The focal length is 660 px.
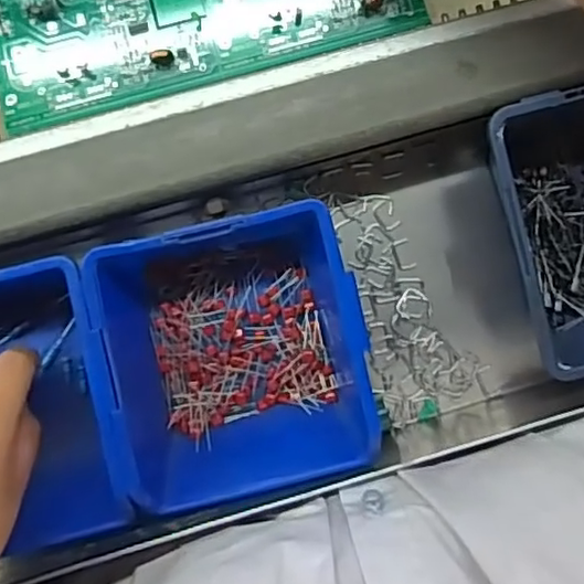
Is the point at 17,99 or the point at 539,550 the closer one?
the point at 539,550

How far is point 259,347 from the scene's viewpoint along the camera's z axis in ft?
1.22

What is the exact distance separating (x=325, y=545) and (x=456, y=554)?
5.2 centimetres

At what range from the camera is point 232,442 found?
36.7 cm

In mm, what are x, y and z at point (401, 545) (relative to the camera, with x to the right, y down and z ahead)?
(44, 98, 291)

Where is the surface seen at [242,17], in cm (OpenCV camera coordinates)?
(-2.5, -14.1, 31.4)

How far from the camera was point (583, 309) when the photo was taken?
0.36 m

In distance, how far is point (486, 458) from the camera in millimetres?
331

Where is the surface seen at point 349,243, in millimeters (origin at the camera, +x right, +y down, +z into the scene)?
(33, -31, 374)

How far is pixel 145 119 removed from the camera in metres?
0.31

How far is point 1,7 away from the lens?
12.13 inches

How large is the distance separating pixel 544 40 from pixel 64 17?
0.797ft

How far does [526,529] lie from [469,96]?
0.18 meters

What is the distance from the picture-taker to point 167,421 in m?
0.37

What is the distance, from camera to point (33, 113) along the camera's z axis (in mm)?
315

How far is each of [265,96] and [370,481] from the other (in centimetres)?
19.3

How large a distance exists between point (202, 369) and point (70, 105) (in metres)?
0.16

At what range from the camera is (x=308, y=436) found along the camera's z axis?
0.36 meters
